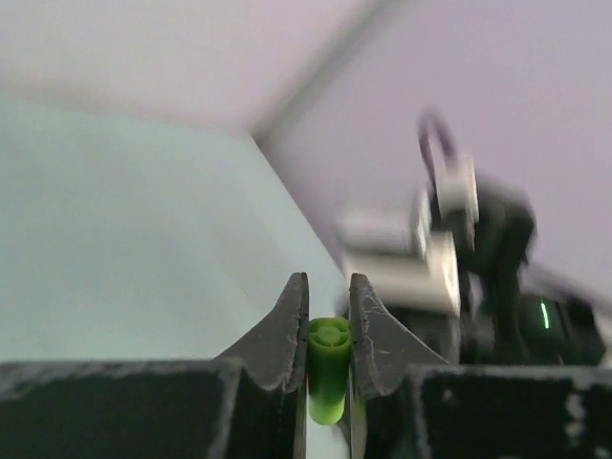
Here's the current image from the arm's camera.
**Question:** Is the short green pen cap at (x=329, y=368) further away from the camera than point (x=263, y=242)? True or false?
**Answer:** false

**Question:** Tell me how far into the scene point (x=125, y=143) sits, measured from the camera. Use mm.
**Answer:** approx. 617 mm

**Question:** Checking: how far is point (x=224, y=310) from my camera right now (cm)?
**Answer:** approx. 54.8 cm

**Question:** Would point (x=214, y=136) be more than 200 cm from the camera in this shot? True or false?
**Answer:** false

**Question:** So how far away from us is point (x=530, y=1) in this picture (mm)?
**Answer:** approx. 639 mm

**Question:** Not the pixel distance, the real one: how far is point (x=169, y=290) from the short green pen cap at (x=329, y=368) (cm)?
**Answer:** approx. 43.5 cm

